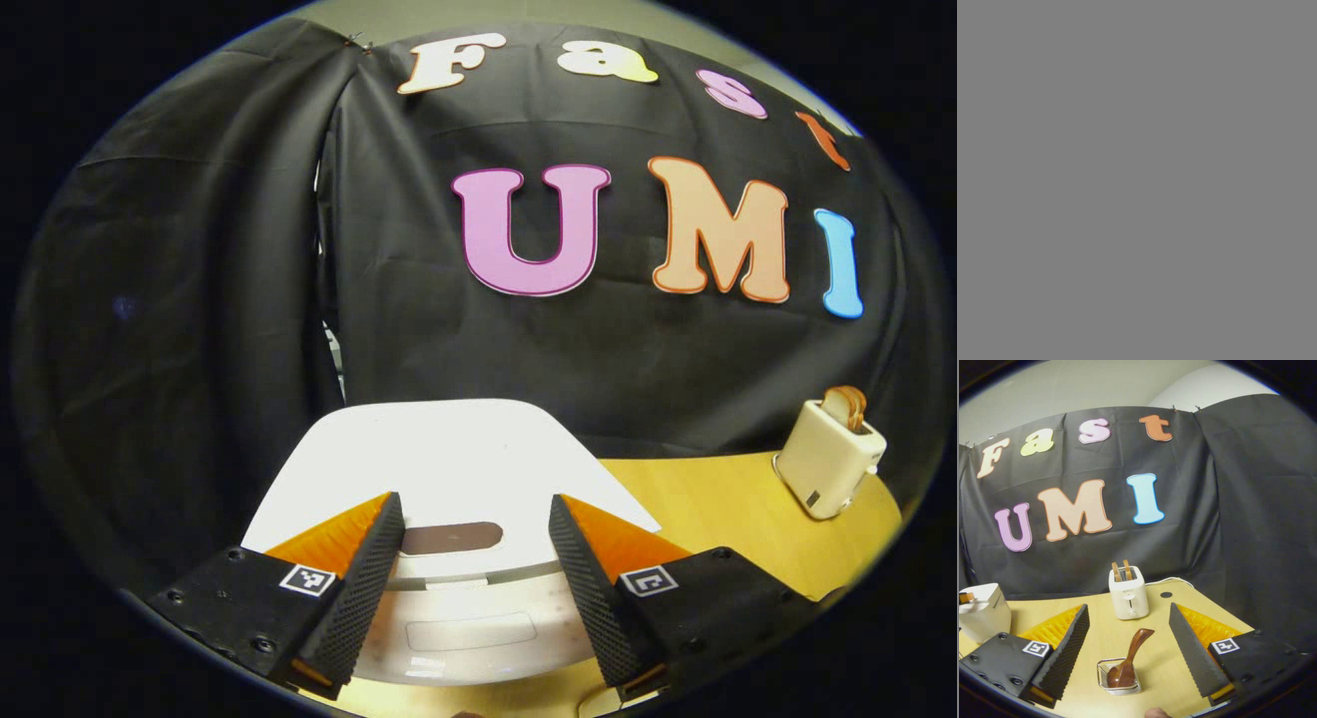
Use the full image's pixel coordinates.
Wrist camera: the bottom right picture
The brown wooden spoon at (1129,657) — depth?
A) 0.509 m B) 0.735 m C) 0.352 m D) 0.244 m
D

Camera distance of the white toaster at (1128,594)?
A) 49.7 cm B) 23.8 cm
A

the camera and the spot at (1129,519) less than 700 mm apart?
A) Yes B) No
B

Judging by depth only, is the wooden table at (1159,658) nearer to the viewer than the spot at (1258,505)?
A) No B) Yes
B

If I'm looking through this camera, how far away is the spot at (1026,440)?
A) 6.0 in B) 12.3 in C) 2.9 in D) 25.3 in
D

